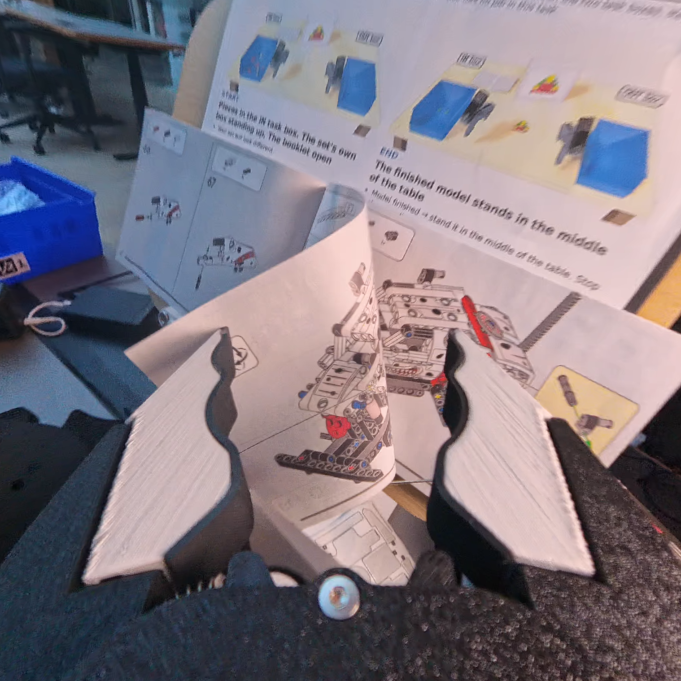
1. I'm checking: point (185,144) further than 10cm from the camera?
Yes
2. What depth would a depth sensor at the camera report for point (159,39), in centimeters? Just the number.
280.9
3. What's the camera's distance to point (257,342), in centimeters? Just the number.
15.0
